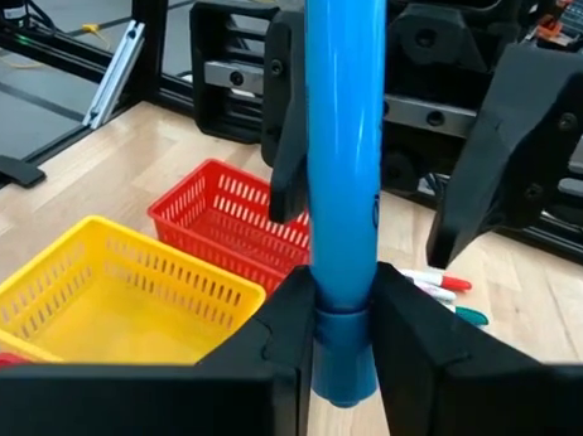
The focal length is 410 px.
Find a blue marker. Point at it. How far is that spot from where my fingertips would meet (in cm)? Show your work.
Where the fingertips would meet: at (336, 280), depth ~ 10.9 cm
Blue marker: at (346, 5), depth ~ 8.3 cm
Ahead = object depth - fingertip depth = 8.3 - 10.9 = -2.6 cm
Right of the fingertips ~ -0.1 cm
Down from the fingertips ~ -6.0 cm
Straight-line distance = sqrt(ahead**2 + right**2 + down**2) = sqrt((-2.6)**2 + (-0.1)**2 + (-6.0)**2) = 6.5 cm
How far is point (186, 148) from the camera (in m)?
0.529
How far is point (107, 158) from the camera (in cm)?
46.8
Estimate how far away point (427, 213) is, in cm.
56.7
